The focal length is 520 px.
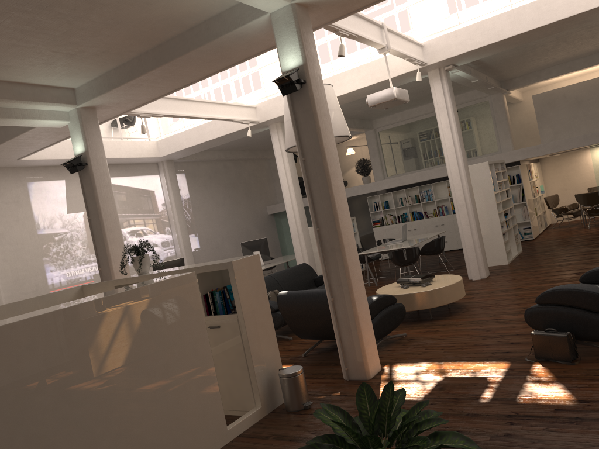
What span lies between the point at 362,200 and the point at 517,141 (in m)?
7.34

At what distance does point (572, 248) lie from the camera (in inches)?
544

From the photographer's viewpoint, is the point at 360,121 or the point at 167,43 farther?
the point at 360,121

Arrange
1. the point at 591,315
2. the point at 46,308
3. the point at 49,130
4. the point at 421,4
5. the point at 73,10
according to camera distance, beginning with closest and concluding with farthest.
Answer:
the point at 46,308, the point at 591,315, the point at 73,10, the point at 49,130, the point at 421,4

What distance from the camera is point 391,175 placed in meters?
19.9

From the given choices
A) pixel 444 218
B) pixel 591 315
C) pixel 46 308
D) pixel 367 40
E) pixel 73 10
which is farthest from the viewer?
pixel 444 218

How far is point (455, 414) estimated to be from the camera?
5.24 metres

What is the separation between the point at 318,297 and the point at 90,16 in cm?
492

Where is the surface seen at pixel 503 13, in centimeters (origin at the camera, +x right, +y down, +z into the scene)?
(413, -426, 1048)

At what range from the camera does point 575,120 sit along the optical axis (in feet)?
54.9

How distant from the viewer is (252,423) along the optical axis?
605 cm

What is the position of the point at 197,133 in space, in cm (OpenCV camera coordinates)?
(-302, -269, 1533)

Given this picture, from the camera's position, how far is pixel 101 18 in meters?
6.77

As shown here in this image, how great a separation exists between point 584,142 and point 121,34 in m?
13.6

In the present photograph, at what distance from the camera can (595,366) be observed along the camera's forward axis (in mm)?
5729

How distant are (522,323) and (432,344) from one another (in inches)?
56.3

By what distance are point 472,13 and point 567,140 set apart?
6056 mm

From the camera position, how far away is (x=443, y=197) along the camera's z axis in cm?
1866

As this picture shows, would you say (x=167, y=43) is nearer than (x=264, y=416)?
No

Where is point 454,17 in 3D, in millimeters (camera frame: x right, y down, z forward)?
(3609, -4805, 12054)

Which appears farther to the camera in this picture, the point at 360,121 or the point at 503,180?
the point at 360,121

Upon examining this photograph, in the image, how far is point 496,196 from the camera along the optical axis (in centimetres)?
1388

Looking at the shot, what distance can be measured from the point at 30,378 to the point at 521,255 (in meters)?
13.1
